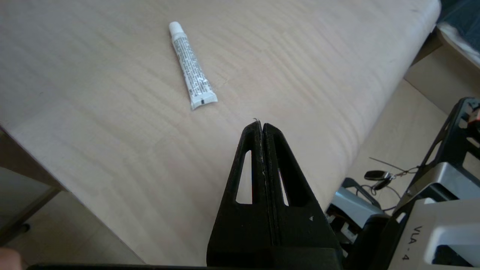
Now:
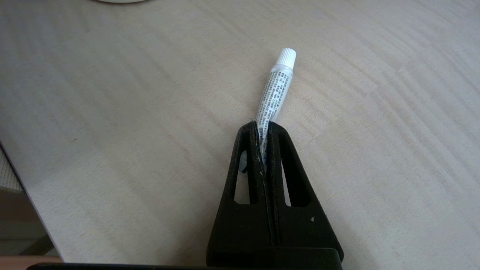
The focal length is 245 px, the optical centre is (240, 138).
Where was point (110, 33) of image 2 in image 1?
[53, 10]
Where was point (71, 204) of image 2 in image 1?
[50, 137]
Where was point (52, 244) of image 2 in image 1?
[40, 166]
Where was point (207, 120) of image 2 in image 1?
[148, 73]
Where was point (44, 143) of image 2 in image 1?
[15, 96]
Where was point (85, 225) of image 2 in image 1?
[64, 149]
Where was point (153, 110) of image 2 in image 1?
[103, 69]
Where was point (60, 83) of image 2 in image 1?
[16, 50]
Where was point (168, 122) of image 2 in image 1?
[117, 76]
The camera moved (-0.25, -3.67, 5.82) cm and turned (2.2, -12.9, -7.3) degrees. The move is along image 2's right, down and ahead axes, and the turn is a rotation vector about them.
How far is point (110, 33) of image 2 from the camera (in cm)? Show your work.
Match in image 1: (53, 10)
Lens distortion: small
Without the rotation = (53, 10) rotated by (-2.2, 12.9, 7.3) degrees = (145, 20)
Parallax in x = 145 - 110 = 35 px
Pixels from centre = 145 - 240 = -95 px
Depth = (focal length × move right - pixels from centre × move ahead) / parallax = (245 × (-0.25) - (-95) × 5.82) / 35 = (-61.25 - (-552.9)) / 35 = 491.65 / 35 = 14.0 cm
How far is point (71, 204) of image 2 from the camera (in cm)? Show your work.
Match in image 1: (50, 137)
Lens distortion: small
Without the rotation = (50, 137) rotated by (-2.2, 12.9, 7.3) degrees = (127, 128)
Parallax in y = 128 - 204 = -76 px
Pixels from centre = 128 - 138 = -10 px
Depth = (focal length × move down - pixels from centre × move ahead) / parallax = (245 × (-3.67) - (-10) × 5.82) / (-76) = (-899.15 - (-58.2)) / (-76) = -840.95 / (-76) = 11.1 cm
